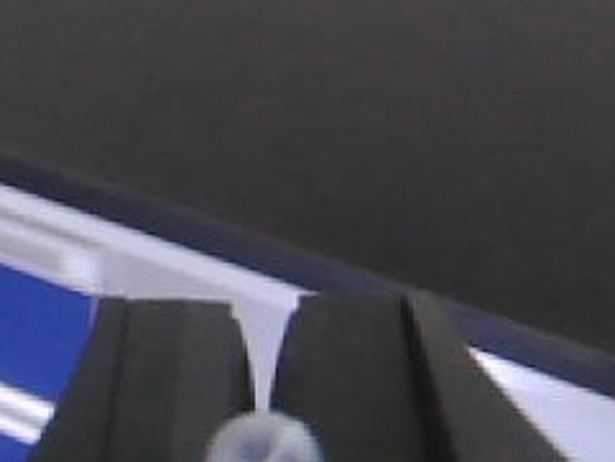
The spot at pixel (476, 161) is 0 cm above the counter.
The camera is 38 cm above the counter.
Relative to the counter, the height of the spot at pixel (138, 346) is 30 cm.
